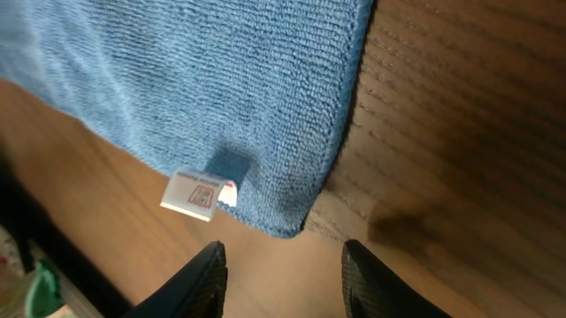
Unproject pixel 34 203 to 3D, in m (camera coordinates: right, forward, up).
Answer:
(-0.240, 0.277, -0.045)

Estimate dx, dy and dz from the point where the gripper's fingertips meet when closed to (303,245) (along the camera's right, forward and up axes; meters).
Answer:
(0.010, 0.024, -0.001)

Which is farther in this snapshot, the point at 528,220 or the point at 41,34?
the point at 41,34

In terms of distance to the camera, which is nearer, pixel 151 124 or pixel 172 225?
pixel 151 124

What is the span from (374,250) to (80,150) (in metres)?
0.189

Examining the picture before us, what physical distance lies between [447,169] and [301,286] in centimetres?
8.2

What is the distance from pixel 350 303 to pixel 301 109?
0.202ft

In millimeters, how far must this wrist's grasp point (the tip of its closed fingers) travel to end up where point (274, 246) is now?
33

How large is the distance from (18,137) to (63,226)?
3.36 inches

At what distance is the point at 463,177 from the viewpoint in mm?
79

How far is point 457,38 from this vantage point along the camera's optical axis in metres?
0.068

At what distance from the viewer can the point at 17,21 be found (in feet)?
0.528

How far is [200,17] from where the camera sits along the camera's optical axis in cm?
10.1

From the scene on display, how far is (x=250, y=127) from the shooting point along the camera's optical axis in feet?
0.358

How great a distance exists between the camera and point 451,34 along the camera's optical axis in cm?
6.9

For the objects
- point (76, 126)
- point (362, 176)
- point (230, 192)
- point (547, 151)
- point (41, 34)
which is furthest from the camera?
point (76, 126)

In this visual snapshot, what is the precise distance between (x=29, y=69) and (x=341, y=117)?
0.197 m

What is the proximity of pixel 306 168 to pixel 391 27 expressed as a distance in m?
0.049

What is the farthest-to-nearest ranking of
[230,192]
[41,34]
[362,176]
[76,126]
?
[76,126] → [41,34] → [230,192] → [362,176]

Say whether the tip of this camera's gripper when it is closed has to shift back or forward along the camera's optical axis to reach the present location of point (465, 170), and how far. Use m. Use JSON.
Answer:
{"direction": "back", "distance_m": 0.017}

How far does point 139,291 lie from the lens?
22.6cm

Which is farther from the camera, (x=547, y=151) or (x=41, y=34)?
(x=41, y=34)

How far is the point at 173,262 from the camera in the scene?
0.180 m

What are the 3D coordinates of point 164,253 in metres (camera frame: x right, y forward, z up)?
(-0.074, 0.182, -0.061)

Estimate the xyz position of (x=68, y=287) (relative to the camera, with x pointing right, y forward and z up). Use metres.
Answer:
(-0.191, 0.257, -0.117)

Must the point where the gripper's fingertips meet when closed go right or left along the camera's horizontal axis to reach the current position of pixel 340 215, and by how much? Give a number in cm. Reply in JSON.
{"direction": "right", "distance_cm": 2.2}

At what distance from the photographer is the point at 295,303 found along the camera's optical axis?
0.134 metres
